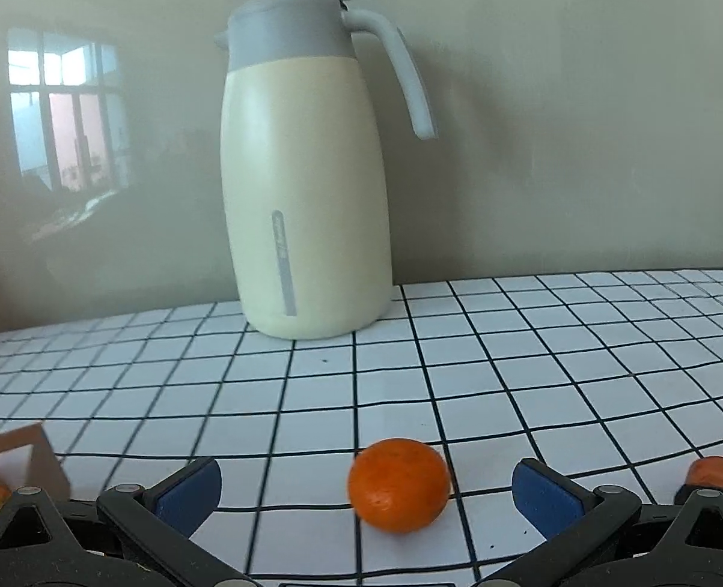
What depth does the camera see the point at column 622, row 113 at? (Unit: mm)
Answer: The camera is 413 mm from the point at column 622, row 113.
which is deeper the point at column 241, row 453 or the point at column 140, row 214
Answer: The more distant is the point at column 140, row 214.
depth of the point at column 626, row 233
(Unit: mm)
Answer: The camera is 457 mm from the point at column 626, row 233.
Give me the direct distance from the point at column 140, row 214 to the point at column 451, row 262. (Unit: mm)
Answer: Approximately 342 mm.
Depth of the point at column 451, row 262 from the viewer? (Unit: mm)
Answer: The point at column 451, row 262 sits about 470 mm away.
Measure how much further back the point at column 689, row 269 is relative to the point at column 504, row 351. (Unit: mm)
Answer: Looks like 134 mm.
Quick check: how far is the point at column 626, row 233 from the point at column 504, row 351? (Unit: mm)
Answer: Around 281 mm.
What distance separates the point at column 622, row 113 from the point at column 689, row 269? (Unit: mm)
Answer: Just about 202 mm.
